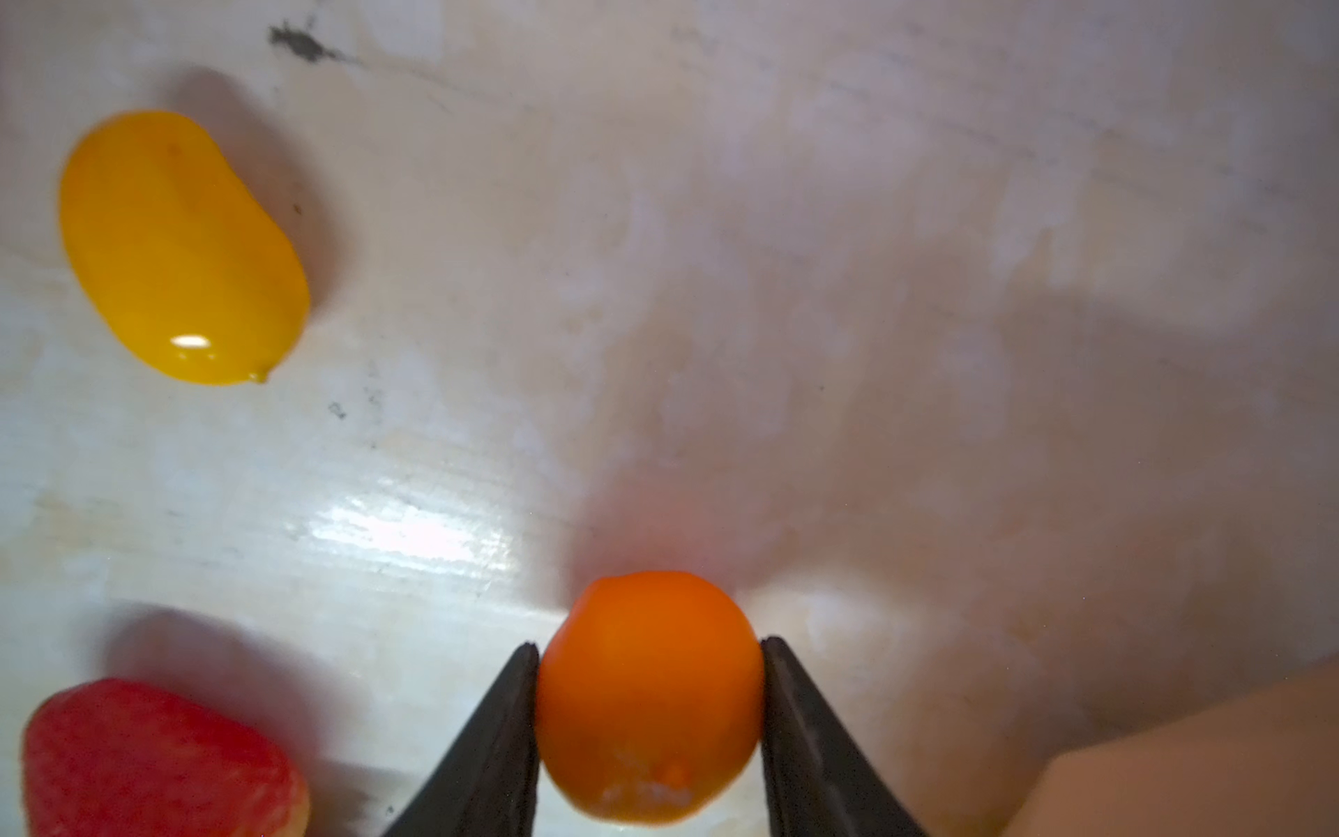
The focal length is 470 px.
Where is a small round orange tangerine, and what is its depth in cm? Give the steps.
Pixel: (648, 692)
Endpoints: (536, 697), (763, 697)
Size in the image = 763 − 536 = 227 px
True size ≈ 4.0 cm
Depth = focal length × true size / size in the image = 470 × 4.0 / 227 = 8.3 cm
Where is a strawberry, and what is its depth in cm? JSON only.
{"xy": [137, 762], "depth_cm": 8.9}
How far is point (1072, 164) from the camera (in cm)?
8.9
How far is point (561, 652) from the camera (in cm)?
8.3
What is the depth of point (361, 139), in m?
0.079
